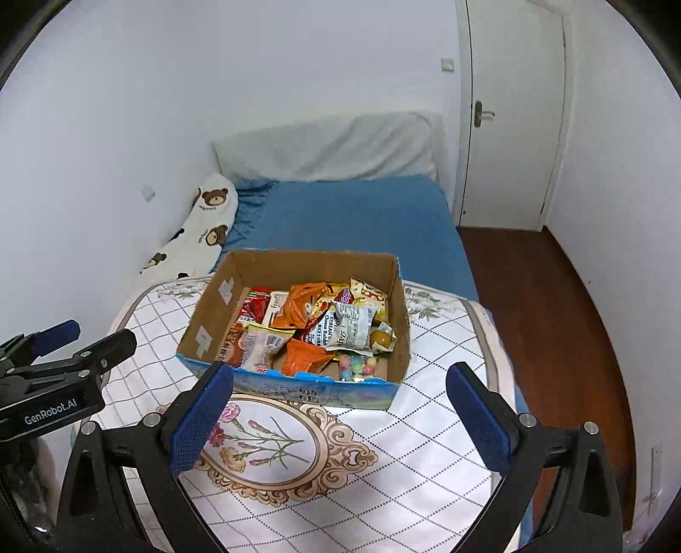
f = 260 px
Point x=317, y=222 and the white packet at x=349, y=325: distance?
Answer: I get 0.92 metres.
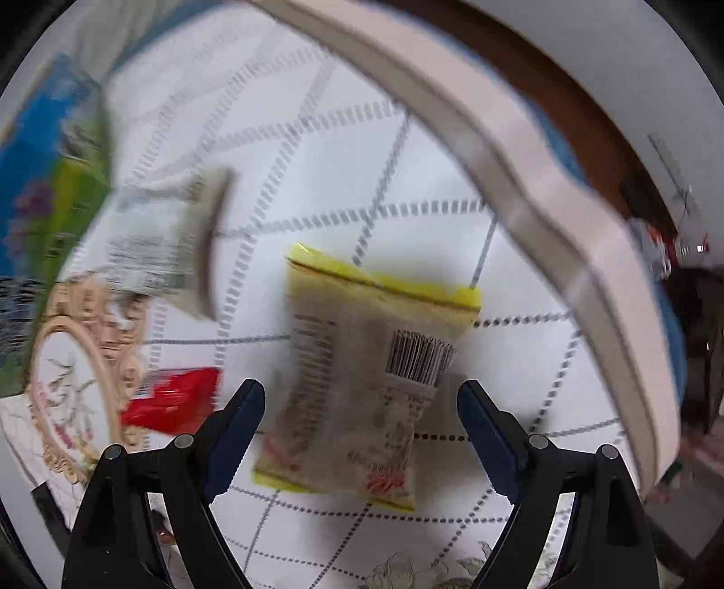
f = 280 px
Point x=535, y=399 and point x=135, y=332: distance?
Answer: I get 0.22 metres.
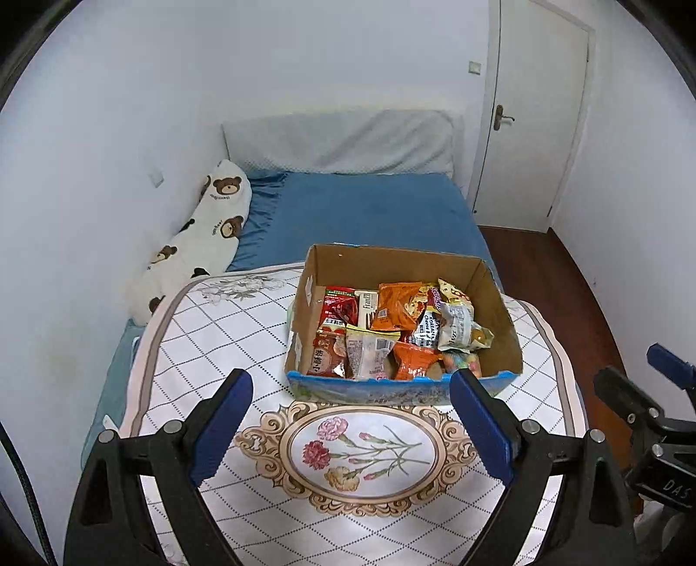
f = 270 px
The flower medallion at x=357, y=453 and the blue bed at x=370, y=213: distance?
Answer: I get 1.05 metres.
